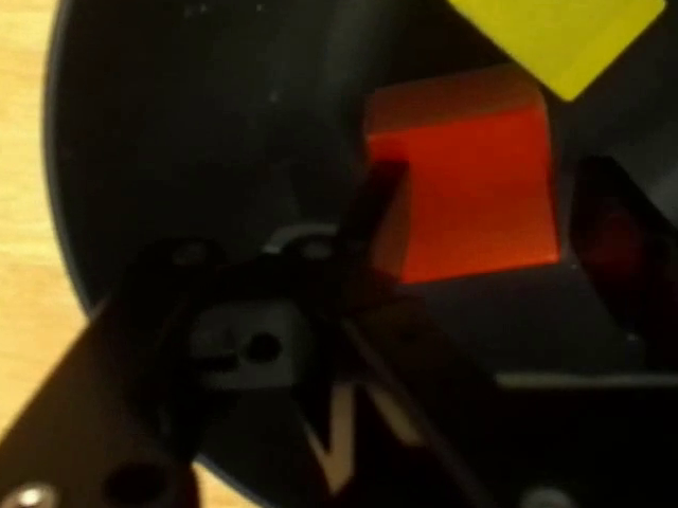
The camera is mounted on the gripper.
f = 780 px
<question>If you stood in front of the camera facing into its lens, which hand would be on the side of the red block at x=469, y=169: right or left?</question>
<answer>left</answer>
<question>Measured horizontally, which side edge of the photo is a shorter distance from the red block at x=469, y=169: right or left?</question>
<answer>right</answer>
